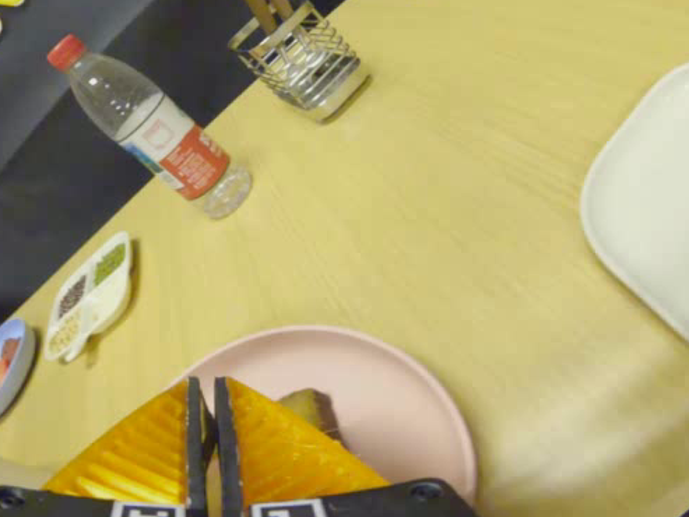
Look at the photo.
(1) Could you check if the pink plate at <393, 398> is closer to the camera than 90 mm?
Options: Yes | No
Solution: No
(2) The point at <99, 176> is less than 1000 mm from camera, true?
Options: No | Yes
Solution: Yes
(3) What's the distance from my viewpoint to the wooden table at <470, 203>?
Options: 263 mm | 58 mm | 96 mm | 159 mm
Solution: 263 mm
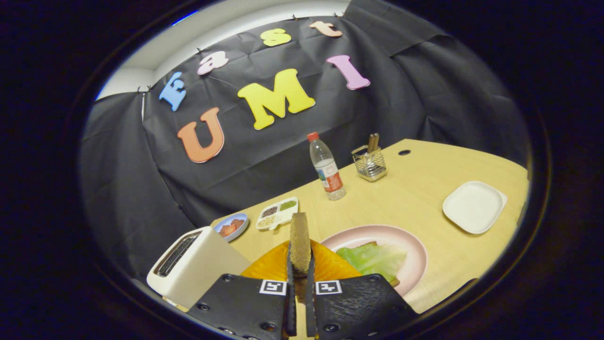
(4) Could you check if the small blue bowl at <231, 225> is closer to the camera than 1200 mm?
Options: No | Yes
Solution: Yes
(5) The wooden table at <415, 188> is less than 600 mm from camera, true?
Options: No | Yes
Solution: Yes
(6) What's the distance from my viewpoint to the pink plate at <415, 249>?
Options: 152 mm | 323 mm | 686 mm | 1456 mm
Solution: 152 mm
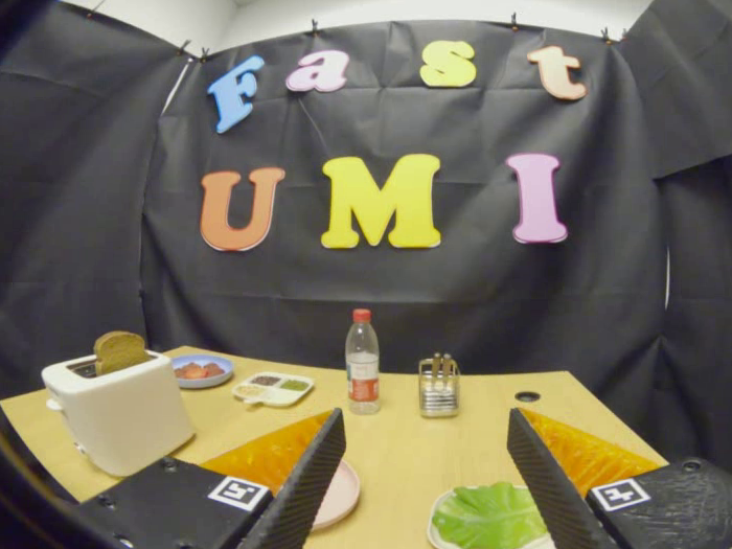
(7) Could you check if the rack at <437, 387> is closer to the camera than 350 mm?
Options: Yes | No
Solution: No
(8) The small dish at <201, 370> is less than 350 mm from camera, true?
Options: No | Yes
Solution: No
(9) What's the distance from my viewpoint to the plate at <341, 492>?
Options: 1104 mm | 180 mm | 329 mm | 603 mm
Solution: 329 mm
